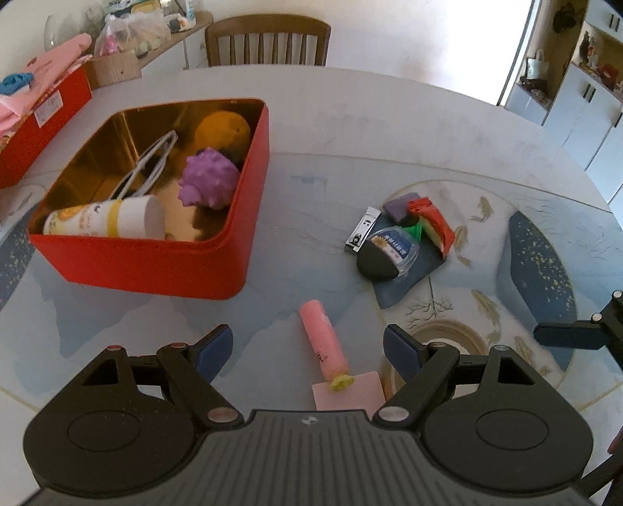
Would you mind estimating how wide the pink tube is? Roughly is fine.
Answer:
16 mm
